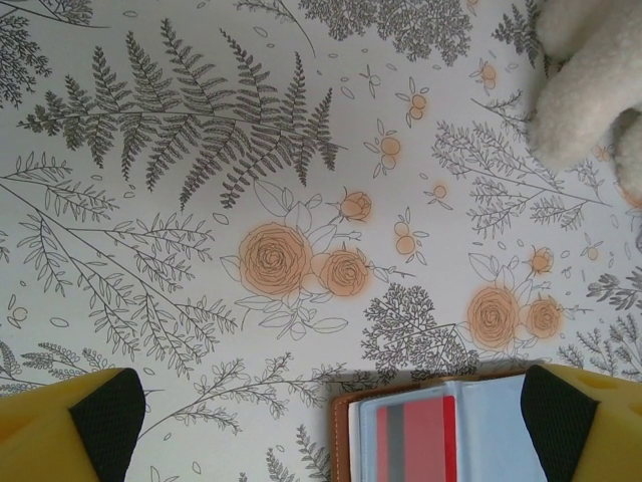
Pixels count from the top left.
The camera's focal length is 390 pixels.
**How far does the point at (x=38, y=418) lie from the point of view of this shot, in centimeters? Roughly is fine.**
7

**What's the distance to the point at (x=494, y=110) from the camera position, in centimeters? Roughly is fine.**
26

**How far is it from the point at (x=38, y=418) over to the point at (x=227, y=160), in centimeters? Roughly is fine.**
16

